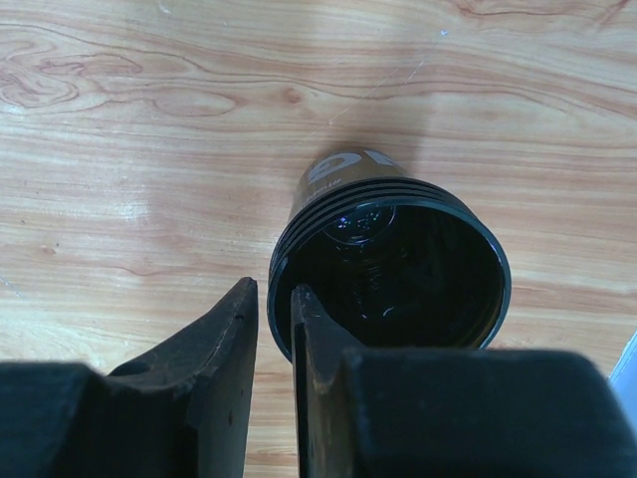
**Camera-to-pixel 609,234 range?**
roughly 283 mm

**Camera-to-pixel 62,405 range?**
roughly 32 mm

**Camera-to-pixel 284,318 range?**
roughly 168 mm

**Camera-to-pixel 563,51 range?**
roughly 229 mm

